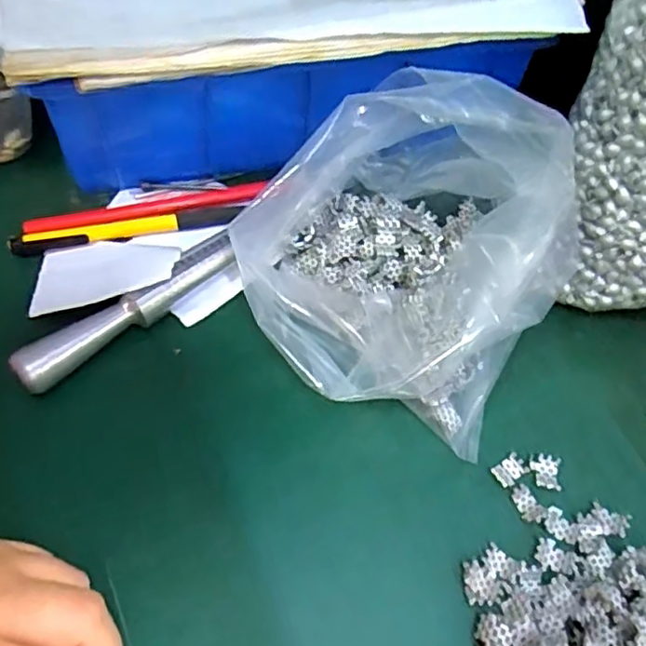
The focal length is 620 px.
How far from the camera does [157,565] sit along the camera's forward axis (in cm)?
26.7

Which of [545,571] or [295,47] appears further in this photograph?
[295,47]

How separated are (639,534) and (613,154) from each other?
0.176 m

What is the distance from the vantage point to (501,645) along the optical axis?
0.818ft

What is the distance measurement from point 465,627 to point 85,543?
0.542ft

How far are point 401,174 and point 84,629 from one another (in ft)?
0.829

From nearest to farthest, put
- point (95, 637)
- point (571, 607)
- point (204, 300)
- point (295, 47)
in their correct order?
point (95, 637), point (571, 607), point (295, 47), point (204, 300)

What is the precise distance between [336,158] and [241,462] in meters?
0.154

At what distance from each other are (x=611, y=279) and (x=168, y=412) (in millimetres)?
233

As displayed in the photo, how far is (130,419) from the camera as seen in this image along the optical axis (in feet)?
0.993

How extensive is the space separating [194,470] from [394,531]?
96mm

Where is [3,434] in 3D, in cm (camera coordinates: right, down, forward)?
(-15.1, 5.3, 29.4)

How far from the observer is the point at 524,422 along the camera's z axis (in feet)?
0.998

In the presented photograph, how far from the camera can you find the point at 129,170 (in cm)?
39.8

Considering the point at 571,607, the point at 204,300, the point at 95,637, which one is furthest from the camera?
the point at 204,300

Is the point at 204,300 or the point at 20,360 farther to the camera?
the point at 204,300

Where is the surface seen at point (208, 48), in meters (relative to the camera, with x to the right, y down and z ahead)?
(-0.053, -0.127, 0.287)

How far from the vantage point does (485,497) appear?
0.940 ft

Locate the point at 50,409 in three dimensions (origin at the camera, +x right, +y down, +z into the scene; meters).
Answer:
(-0.132, 0.042, 0.302)

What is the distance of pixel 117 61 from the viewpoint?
0.276 meters

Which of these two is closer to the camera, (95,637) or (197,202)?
(95,637)

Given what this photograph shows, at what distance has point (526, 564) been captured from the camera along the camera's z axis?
0.879ft

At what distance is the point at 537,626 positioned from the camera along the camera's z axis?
0.833 feet
